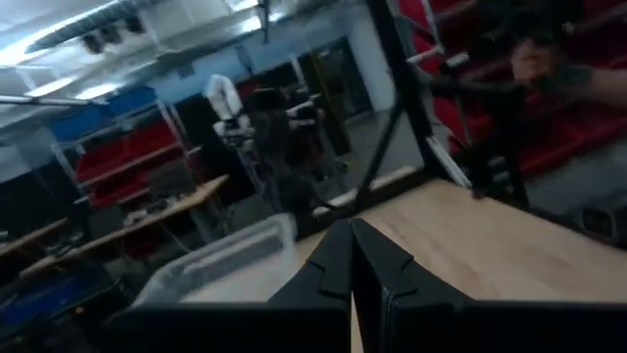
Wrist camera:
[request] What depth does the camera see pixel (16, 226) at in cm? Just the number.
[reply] 348
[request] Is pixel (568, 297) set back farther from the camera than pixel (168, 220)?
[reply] no
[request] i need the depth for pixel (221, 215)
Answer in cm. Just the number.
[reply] 343
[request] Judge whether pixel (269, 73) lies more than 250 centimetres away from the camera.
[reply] yes
